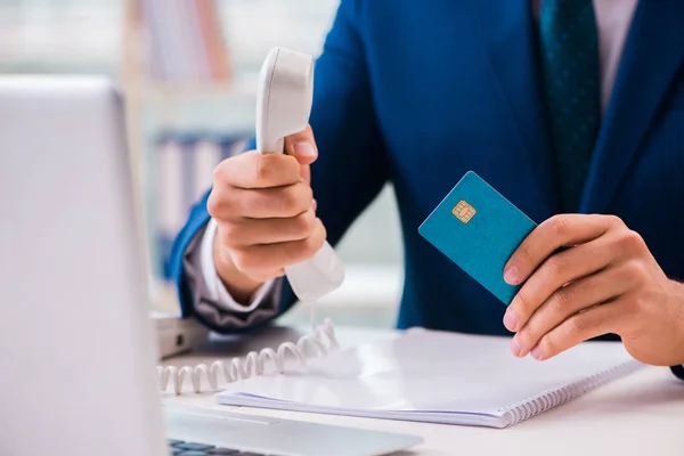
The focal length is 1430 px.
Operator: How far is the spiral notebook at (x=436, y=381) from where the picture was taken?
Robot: about 103.9 cm
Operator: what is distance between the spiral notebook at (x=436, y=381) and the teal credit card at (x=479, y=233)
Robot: about 13.8 cm
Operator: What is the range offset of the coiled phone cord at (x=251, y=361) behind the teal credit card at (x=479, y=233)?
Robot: about 14.9 cm
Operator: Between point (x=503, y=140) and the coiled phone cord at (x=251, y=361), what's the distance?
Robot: about 36.3 cm
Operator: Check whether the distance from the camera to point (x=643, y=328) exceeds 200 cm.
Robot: no
